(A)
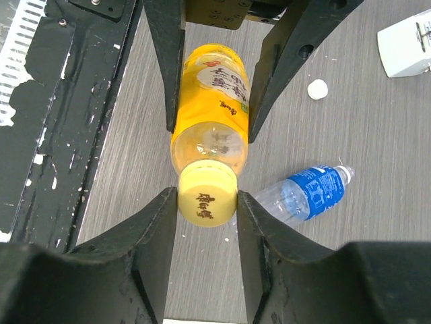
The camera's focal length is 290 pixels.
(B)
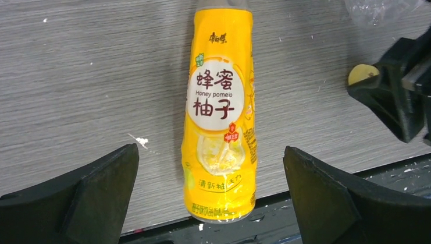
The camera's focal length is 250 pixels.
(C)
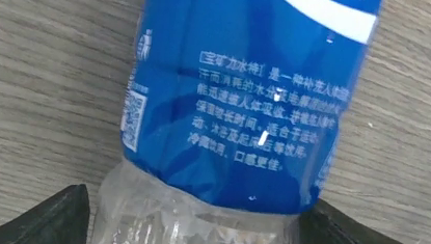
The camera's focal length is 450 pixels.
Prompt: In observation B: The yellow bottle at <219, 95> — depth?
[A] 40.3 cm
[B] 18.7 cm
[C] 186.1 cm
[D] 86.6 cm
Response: [B] 18.7 cm

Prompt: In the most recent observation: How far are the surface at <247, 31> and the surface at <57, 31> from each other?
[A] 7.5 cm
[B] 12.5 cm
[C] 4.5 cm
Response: [A] 7.5 cm

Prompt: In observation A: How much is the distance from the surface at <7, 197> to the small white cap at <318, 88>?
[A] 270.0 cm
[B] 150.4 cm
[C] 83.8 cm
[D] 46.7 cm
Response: [D] 46.7 cm

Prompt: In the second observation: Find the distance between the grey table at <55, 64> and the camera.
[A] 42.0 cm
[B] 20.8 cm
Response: [B] 20.8 cm

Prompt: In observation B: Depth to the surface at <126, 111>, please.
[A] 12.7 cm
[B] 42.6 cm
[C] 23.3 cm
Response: [C] 23.3 cm

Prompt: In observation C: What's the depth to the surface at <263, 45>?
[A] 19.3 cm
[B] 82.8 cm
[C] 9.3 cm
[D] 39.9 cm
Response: [C] 9.3 cm

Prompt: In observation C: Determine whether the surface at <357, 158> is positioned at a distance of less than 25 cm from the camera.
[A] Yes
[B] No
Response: [A] Yes

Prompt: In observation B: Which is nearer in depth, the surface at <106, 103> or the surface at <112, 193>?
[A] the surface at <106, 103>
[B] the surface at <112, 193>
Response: [B] the surface at <112, 193>

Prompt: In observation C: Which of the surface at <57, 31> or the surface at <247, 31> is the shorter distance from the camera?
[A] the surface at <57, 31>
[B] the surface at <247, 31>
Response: [B] the surface at <247, 31>

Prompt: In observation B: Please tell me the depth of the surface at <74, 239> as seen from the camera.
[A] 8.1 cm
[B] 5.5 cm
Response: [A] 8.1 cm

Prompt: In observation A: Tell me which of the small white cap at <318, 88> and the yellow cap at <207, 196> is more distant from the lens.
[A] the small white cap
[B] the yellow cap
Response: [A] the small white cap

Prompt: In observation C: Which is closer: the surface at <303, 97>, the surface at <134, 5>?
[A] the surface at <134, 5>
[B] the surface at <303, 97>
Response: [B] the surface at <303, 97>

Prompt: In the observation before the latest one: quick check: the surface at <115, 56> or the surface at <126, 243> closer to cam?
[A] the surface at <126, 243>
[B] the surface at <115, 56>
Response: [B] the surface at <115, 56>

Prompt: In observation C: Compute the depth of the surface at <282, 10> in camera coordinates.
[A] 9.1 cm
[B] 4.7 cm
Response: [A] 9.1 cm

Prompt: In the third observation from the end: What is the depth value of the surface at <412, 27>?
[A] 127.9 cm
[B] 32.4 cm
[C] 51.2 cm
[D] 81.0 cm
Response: [C] 51.2 cm

